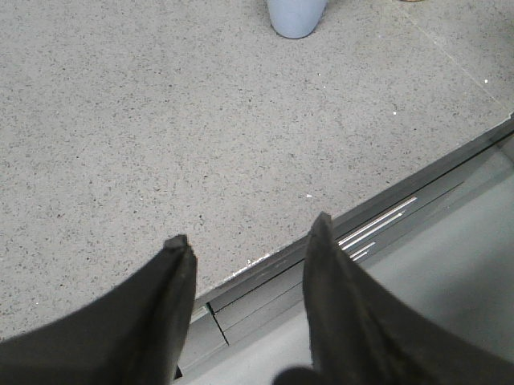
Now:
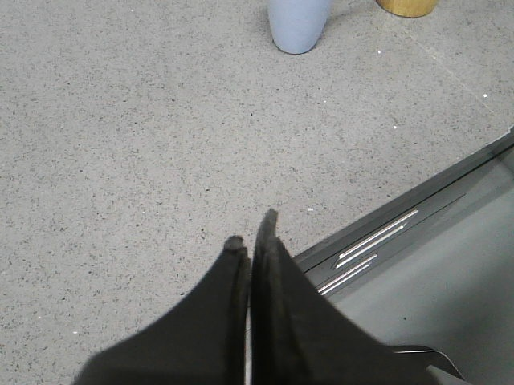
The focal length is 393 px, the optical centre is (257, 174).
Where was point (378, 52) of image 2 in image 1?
[378, 37]
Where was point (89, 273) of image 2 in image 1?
[87, 259]
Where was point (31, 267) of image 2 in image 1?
[28, 254]
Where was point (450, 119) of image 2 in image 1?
[451, 105]
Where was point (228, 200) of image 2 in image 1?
[226, 187]
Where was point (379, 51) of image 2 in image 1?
[379, 36]
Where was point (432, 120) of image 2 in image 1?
[432, 106]
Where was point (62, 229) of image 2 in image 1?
[59, 216]
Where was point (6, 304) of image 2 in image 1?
[4, 290]
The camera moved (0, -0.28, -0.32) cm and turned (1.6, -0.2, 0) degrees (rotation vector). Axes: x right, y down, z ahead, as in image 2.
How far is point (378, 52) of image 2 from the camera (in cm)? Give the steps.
In image 1: (378, 37)
Lens distortion: small
Corrected for the turn = (378, 37) rotated by (-1.6, 0.2, 0) degrees = (378, 49)
Parallax in y = 49 − 52 = -3 px, too small to triangulate
Depth by eye ≈ 48.1 cm
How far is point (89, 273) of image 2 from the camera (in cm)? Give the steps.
In image 1: (87, 259)
Lens distortion: small
Corrected for the turn = (87, 259) rotated by (-1.6, 0.2, 0) degrees = (88, 270)
Parallax in y = 270 − 273 = -3 px, too small to triangulate
Depth by eye ≈ 34.6 cm
